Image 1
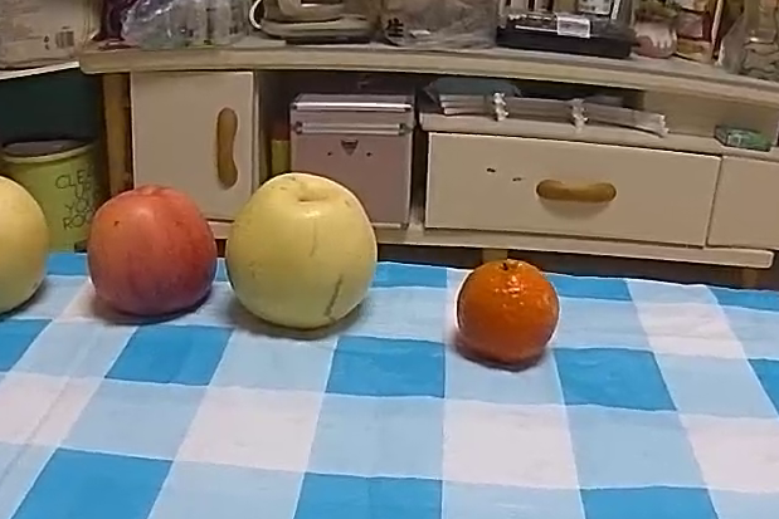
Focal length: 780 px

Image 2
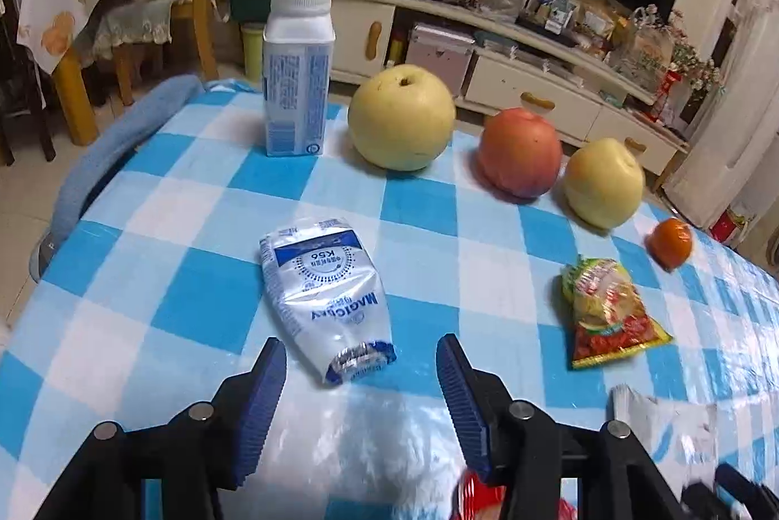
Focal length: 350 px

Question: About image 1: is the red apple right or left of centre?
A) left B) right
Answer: A

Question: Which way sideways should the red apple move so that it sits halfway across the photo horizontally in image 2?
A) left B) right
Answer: A

